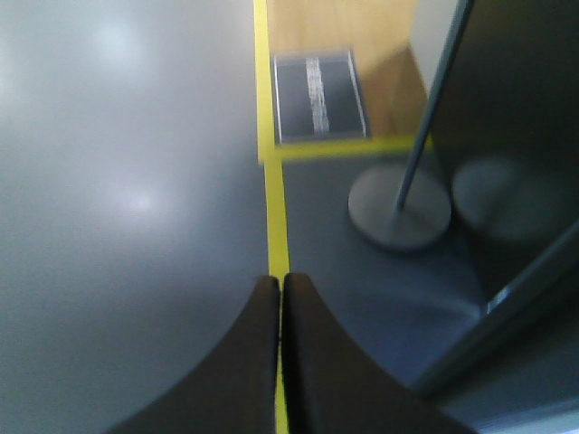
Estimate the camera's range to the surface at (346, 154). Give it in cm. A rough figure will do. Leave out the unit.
142

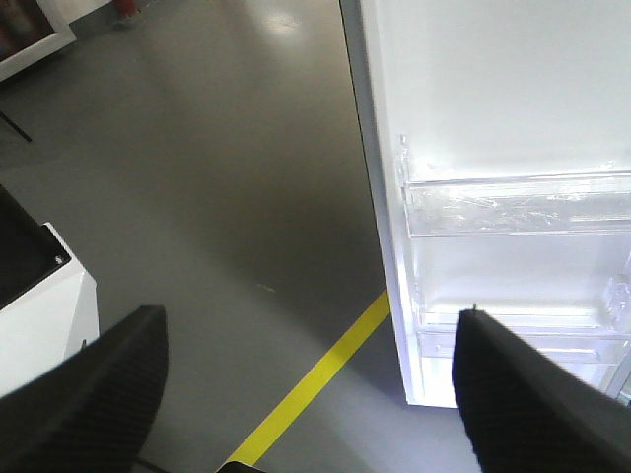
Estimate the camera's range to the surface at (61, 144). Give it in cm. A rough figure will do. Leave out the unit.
236

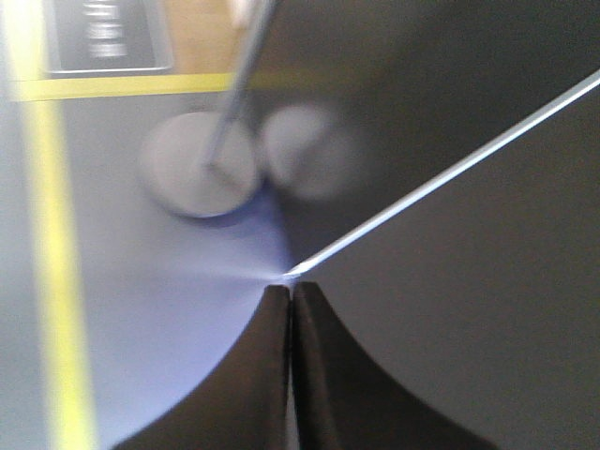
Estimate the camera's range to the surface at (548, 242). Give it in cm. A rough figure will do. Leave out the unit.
45

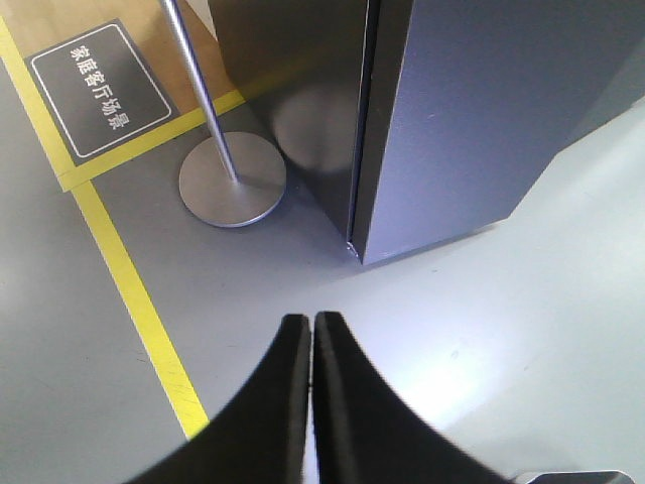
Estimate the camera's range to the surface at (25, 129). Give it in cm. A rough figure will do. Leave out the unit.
135

